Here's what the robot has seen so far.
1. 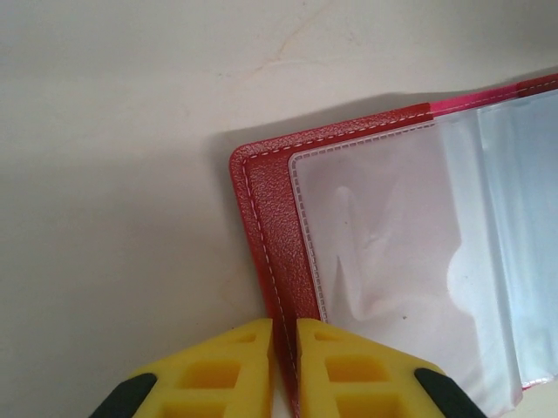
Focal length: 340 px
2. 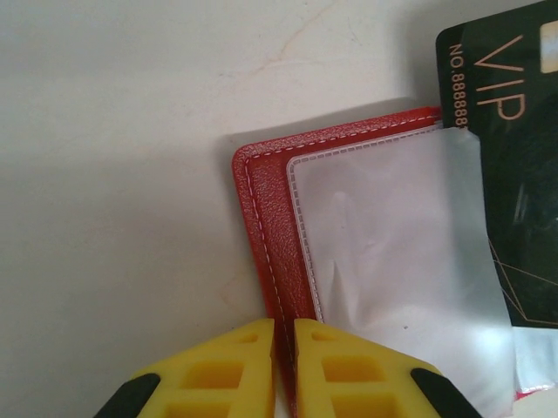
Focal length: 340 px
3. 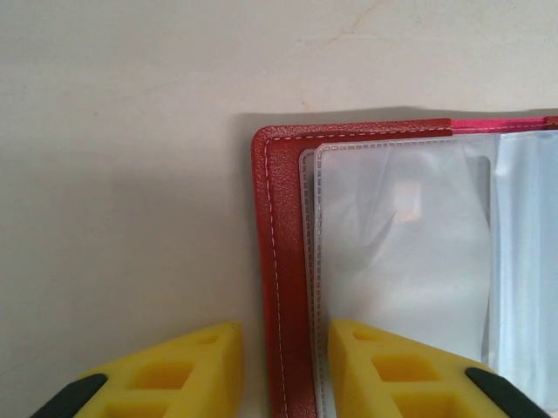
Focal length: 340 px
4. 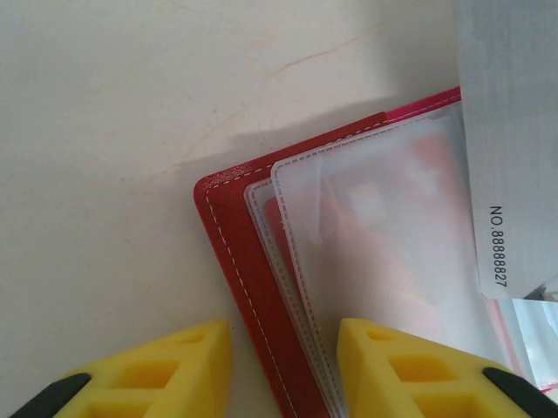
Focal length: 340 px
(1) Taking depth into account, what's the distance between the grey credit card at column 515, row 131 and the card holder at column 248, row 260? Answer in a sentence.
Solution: The distance of the grey credit card at column 515, row 131 from the card holder at column 248, row 260 is about 0.073 m.
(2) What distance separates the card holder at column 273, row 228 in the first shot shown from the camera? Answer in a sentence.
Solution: The distance between the lens and the card holder at column 273, row 228 in the first shot shown is 0.089 m.
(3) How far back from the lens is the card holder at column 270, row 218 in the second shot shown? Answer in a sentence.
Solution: Along the camera's viewing axis, the card holder at column 270, row 218 in the second shot shown is 0.086 m out.
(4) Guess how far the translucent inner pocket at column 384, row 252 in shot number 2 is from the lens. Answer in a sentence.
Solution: The z-distance from the camera to the translucent inner pocket at column 384, row 252 in shot number 2 is 0.093 m.
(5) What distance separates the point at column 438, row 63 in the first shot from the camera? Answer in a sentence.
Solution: The distance between the camera and the point at column 438, row 63 in the first shot comes out to 0.105 m.
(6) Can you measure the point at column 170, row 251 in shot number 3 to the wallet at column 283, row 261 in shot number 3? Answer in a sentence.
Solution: The Euclidean distance from the point at column 170, row 251 in shot number 3 to the wallet at column 283, row 261 in shot number 3 measures 0.029 m.
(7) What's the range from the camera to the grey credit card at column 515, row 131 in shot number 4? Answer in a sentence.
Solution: The camera is separated from the grey credit card at column 515, row 131 in shot number 4 by 0.080 m.
